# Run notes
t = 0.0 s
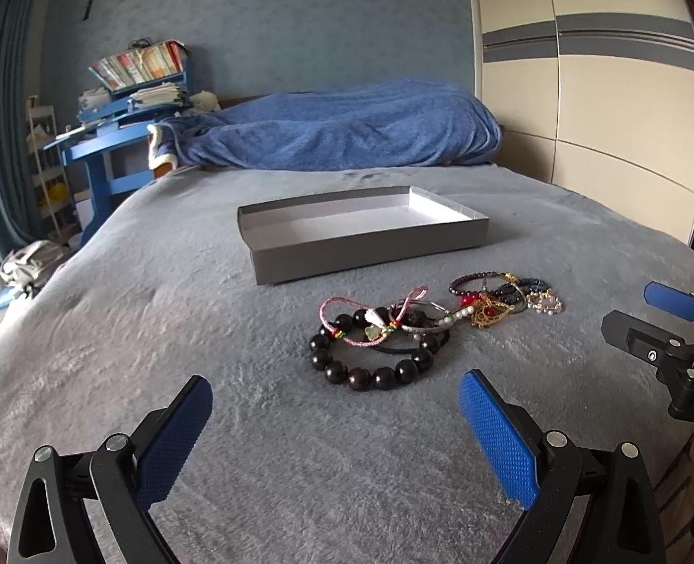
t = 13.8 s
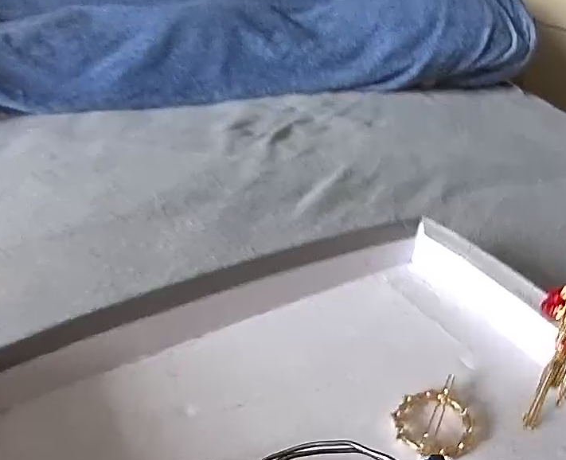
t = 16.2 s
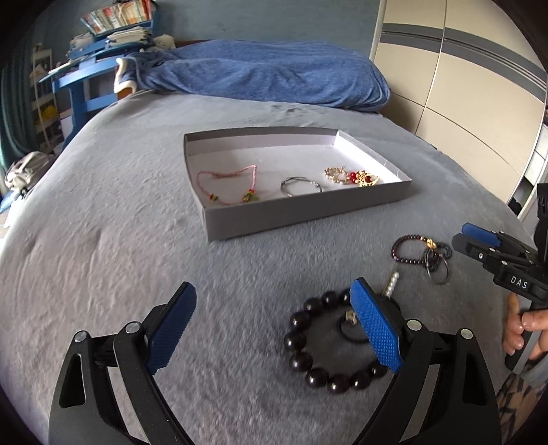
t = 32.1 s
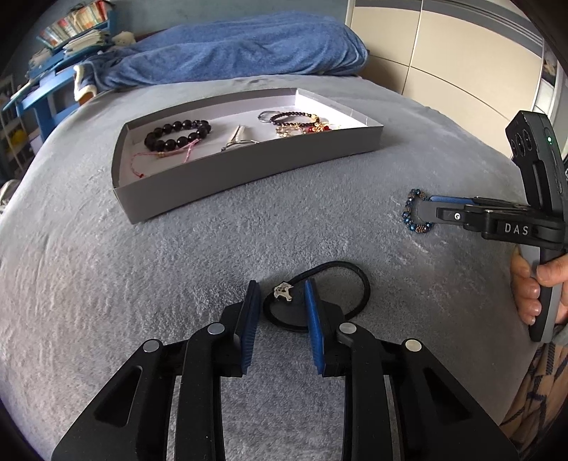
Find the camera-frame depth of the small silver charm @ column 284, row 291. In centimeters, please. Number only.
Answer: 11.5
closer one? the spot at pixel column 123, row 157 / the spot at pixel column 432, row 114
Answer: spot at pixel column 123, row 157
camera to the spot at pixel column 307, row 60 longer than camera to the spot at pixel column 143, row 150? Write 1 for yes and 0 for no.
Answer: 1
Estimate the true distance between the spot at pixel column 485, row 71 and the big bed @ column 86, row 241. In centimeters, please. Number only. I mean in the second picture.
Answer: 85.6
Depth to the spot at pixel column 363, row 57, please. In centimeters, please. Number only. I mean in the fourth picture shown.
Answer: 75.2
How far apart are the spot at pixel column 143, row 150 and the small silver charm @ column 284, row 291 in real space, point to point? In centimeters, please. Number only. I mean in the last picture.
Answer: 24.6
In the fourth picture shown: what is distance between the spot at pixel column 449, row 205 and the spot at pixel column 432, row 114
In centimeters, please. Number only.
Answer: 64.5
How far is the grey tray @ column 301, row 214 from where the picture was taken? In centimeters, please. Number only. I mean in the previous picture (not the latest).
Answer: 19.8
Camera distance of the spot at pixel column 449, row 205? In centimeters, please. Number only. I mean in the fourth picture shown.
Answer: 13.9
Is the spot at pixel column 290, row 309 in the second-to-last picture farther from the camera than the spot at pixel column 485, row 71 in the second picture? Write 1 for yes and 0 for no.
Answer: 0
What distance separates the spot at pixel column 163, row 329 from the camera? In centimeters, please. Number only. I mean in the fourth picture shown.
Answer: 9.6
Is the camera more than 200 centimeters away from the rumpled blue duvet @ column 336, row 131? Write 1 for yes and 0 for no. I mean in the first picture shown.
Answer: 0
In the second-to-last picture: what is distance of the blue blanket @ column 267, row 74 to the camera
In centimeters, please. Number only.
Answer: 77.7
